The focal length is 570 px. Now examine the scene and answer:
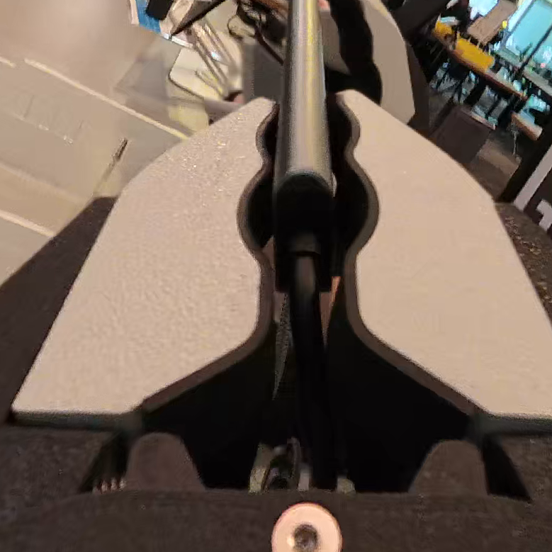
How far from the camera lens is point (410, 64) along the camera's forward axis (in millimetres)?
237

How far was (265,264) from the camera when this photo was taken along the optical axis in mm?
86

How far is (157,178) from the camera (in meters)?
0.099

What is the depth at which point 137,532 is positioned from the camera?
2.26 inches

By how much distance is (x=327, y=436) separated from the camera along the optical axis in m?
0.092

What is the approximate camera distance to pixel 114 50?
0.954 meters

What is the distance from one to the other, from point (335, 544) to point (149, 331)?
1.32 inches

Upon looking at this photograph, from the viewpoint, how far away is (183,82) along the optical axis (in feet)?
3.269

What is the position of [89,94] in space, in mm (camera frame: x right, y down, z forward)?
(-167, -169, 502)

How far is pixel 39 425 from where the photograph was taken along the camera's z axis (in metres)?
0.070

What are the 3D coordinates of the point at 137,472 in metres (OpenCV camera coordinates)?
(-0.013, 0.018, 0.064)
